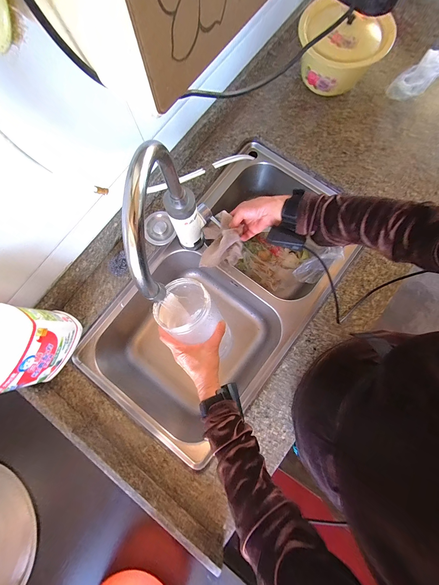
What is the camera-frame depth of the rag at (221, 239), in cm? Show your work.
Edges: (219, 213), (219, 265)
Real size across the line of sight ≈ 11.4 cm
Size in the image = 265 - 213 = 52 px
Focal length ≈ 240 px
Depth = focal length * real size / size in the image = 240 * 11.4 / 52 = 52.6 cm
